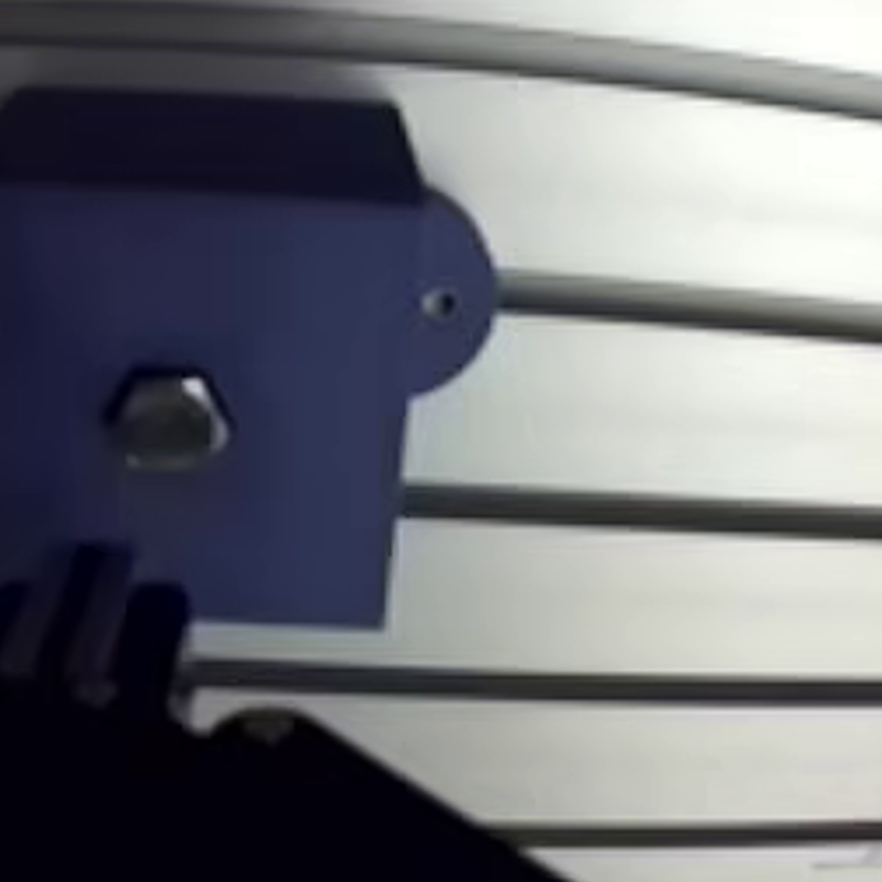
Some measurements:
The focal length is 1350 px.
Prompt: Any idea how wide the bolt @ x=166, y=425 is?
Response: 1.8 cm

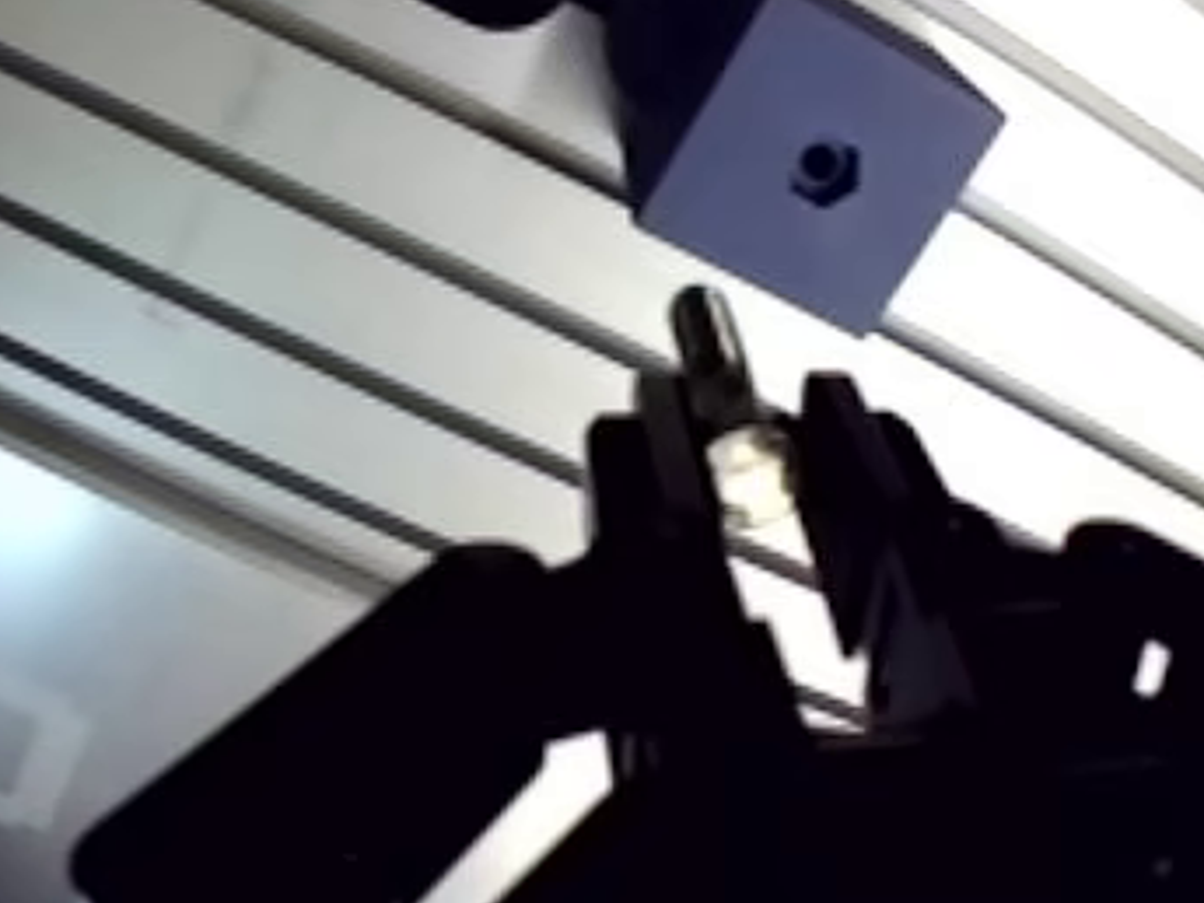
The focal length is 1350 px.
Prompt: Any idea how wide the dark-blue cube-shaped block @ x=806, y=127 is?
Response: 7.6 cm

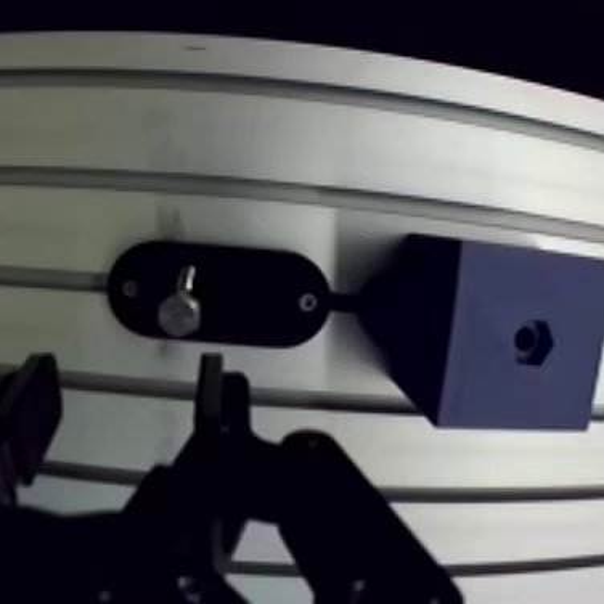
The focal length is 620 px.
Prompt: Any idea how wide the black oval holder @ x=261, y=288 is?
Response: 4.4 cm

